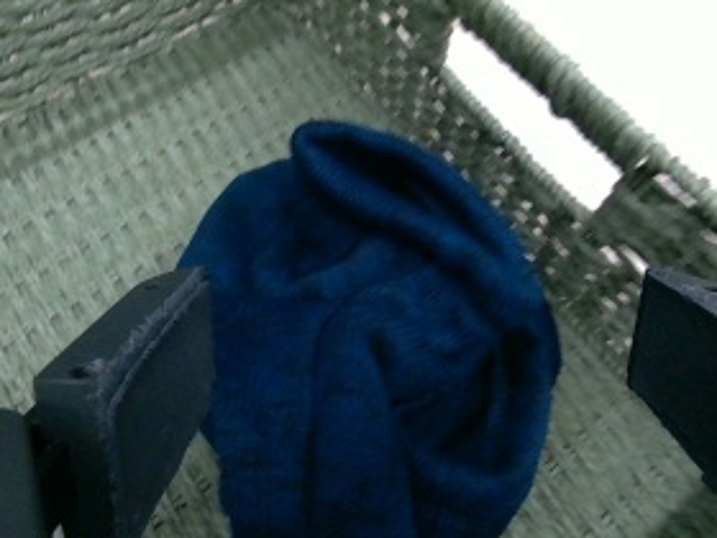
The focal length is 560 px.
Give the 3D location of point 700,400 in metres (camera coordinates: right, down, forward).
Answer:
(0.051, 0.019, 0.080)

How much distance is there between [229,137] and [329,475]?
209 mm

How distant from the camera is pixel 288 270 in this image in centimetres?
17.5

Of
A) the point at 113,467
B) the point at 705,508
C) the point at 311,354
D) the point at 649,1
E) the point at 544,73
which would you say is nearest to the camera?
the point at 113,467

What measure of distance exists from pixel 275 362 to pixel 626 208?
11.3 cm

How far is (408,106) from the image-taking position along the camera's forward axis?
257mm

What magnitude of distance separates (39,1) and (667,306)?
0.289 meters

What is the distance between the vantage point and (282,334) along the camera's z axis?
0.149m

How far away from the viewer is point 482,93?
0.301 metres

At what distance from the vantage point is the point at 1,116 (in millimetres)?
291

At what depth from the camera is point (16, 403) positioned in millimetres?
238

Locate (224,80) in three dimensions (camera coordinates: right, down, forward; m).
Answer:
(-0.072, -0.102, 0.301)

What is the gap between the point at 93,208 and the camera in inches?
10.75

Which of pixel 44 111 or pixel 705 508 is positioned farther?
pixel 44 111

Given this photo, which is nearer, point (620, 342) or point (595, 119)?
point (595, 119)

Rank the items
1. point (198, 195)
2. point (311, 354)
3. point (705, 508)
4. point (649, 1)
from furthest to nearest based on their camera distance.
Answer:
point (649, 1) → point (198, 195) → point (705, 508) → point (311, 354)

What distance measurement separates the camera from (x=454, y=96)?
21.8 centimetres

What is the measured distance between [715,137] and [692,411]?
10.39 inches

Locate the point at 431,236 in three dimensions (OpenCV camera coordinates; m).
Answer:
(0.021, -0.009, 0.161)

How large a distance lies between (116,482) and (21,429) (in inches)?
0.48

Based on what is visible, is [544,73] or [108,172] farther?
[108,172]

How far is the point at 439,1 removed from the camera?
18.2 centimetres

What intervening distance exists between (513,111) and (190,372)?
25.7 cm
